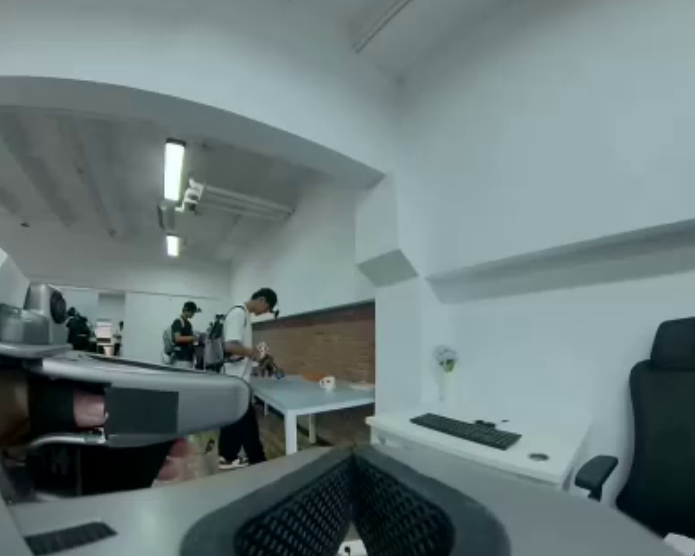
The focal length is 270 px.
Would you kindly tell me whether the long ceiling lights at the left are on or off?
The ceiling lights are on.
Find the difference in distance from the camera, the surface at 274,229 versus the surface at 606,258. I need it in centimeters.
about 294.9 cm
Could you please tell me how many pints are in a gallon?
Eight pints
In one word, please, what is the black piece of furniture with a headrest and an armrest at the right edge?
Chair
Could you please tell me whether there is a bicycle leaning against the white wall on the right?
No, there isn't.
